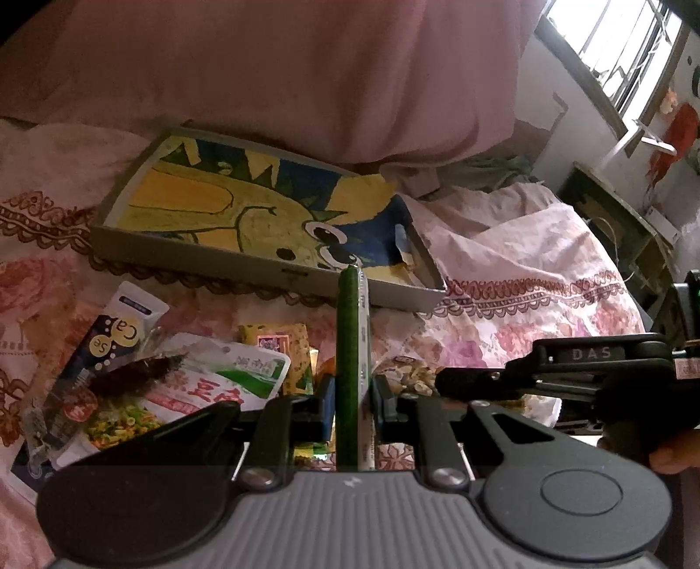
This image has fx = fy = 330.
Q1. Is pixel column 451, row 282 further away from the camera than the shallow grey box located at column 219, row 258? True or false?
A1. True.

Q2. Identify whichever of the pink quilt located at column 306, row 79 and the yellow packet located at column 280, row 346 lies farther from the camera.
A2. The pink quilt.

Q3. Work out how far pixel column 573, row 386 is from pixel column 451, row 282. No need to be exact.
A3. 280 millimetres.

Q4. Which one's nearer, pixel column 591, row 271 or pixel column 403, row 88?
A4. Pixel column 403, row 88.

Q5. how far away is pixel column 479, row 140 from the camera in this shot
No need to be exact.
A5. 536 millimetres.

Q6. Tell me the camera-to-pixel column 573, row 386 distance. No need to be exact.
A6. 144 millimetres.

